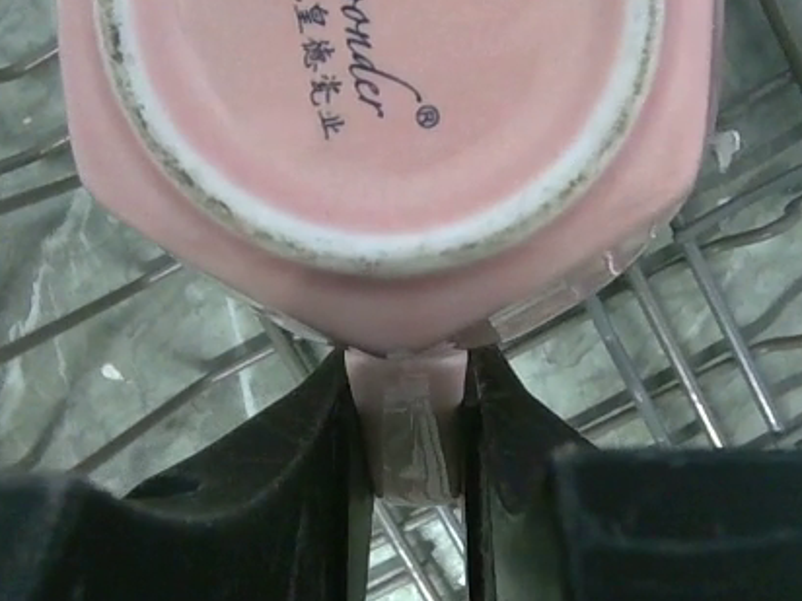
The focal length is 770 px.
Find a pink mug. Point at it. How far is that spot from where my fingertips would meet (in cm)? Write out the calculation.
Where the fingertips would meet: at (436, 339), depth ≈ 14.9 cm
Pink mug: at (392, 39), depth ≈ 8.7 cm
Forward = object depth - fingertip depth = 8.7 - 14.9 = -6.2 cm
Right of the fingertips ≈ -0.4 cm
Down from the fingertips ≈ -4.1 cm
Distance = √(forward² + right² + down²) = √((-6.2)² + (-0.4)² + (-4.1)²) = 7.4 cm
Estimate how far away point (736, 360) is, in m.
0.20
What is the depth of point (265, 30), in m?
0.09
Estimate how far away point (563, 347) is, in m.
0.20
